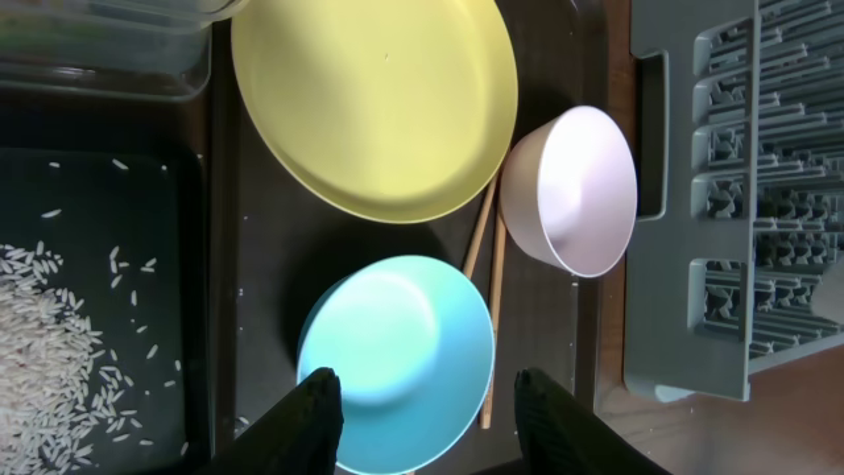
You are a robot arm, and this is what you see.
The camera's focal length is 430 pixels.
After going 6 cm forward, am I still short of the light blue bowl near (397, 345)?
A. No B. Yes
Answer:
B. Yes
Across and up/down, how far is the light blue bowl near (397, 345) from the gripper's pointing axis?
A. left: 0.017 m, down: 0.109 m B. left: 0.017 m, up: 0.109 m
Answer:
A. left: 0.017 m, down: 0.109 m
